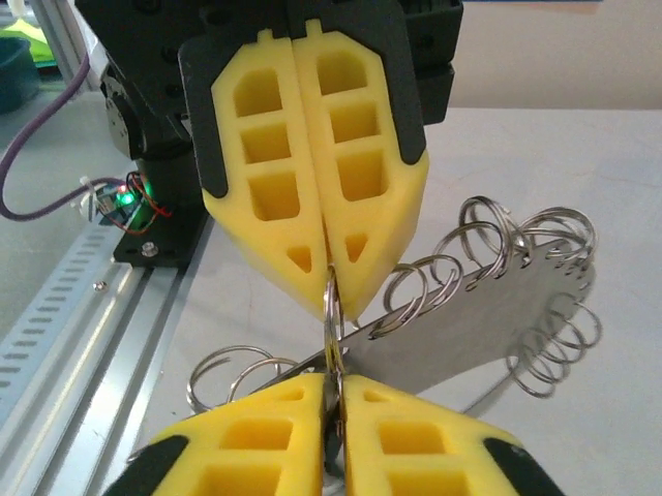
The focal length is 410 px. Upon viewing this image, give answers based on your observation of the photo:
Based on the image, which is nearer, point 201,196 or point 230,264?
point 230,264

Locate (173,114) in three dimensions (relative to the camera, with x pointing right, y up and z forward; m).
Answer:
(-0.052, 0.045, 0.134)

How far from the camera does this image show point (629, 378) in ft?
0.917

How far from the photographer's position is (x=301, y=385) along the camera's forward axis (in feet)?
0.269

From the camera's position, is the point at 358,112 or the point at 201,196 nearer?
the point at 358,112

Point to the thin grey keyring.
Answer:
[331, 311]

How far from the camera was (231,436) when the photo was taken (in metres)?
0.066

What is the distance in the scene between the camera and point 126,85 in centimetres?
31.2

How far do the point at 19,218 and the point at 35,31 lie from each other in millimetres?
557

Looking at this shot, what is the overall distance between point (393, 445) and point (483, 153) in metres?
0.499

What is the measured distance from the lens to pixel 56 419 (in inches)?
10.27

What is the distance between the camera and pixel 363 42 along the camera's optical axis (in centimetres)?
9.0

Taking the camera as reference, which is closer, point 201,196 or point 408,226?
point 408,226

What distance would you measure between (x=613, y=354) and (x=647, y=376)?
0.88 inches

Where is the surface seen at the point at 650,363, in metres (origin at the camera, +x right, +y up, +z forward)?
(0.230, -0.083, 0.288)

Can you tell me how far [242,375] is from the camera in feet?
0.911

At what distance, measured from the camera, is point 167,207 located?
402mm

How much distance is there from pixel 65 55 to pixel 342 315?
0.728 m
